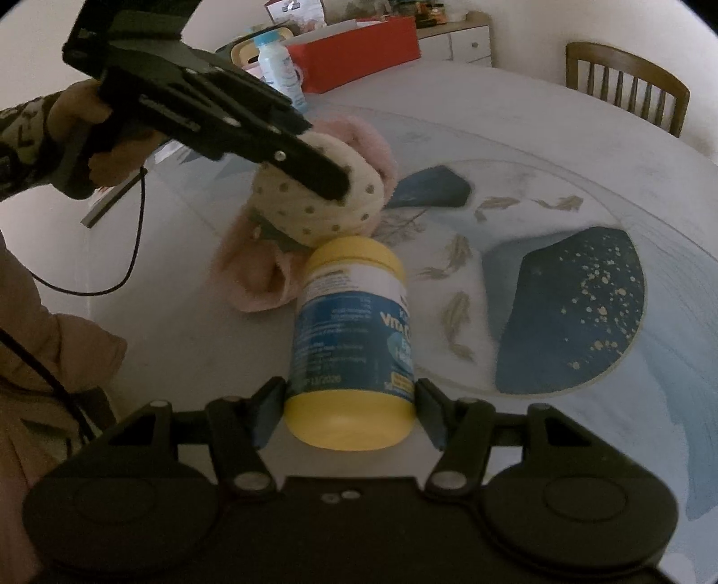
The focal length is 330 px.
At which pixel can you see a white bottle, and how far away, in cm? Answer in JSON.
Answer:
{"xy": [276, 67], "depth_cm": 42.3}

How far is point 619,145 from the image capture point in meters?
0.292

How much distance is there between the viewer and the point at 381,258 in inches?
6.45

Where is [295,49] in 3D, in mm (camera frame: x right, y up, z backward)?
(-107, 477, -476)

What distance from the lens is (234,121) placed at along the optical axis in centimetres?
12.8

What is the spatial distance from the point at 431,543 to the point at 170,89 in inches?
6.92

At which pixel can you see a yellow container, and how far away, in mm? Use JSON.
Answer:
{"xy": [348, 341], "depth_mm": 129}

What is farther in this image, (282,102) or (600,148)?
(600,148)

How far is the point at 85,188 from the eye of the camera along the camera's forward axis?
166mm

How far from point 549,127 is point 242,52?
27.64 inches

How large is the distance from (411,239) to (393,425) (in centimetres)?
17.7

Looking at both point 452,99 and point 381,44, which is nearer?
point 452,99

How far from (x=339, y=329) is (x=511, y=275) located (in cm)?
15.2

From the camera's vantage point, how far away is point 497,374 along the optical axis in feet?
0.600

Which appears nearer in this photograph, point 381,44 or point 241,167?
point 241,167

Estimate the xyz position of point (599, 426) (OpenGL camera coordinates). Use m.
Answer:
(0.143, -0.069, -0.146)

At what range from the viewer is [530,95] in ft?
1.336

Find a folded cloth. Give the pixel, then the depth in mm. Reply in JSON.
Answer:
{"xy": [310, 215], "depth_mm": 179}

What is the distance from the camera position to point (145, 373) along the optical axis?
0.799 ft

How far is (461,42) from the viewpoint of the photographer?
0.816m

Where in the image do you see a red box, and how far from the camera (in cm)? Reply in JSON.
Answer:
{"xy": [354, 45], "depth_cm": 50.7}
